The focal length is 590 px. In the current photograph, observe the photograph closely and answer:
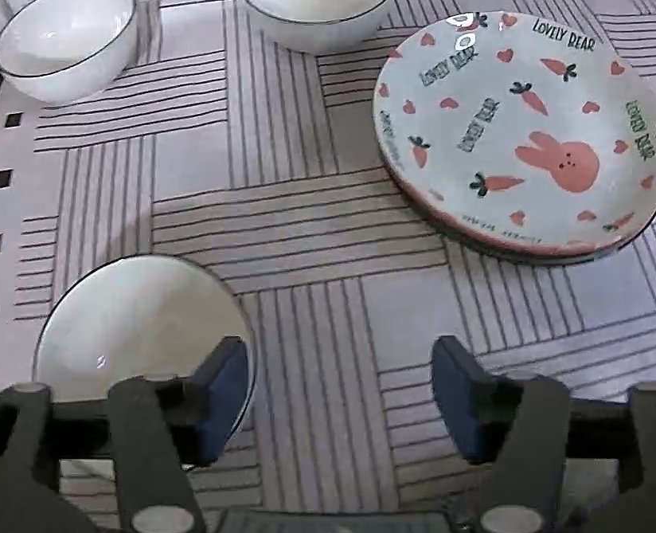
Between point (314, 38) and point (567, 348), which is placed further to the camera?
point (314, 38)

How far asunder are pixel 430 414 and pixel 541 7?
36.6 centimetres

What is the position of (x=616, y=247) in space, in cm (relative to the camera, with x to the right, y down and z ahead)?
(16.3, -0.8, 31.0)

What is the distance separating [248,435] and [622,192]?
0.267 metres

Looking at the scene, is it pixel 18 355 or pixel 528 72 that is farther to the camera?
pixel 528 72

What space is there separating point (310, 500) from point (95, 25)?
0.397m

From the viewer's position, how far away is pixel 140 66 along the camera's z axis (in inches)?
17.62

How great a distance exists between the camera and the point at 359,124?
0.410m

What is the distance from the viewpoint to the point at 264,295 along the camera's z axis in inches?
13.95

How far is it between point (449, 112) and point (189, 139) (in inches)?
7.20

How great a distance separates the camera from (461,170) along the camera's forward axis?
14.22 inches

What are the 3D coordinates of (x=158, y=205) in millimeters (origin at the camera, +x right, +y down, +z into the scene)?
(-114, -40, 388)

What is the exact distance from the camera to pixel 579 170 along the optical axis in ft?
1.176

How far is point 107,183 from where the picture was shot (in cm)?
39.9

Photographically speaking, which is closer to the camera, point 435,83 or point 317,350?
point 317,350

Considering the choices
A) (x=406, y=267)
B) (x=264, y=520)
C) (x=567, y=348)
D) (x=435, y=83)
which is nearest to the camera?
(x=264, y=520)

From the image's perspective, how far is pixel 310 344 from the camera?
0.340m

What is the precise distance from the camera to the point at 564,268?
1.163 feet

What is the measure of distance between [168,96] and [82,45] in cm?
10.2

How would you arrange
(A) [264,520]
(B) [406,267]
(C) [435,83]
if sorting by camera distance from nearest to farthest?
(A) [264,520], (B) [406,267], (C) [435,83]

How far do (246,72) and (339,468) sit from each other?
296mm

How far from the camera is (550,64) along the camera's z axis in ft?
1.294

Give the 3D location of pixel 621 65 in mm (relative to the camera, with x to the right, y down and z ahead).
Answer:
(208, -138, 367)
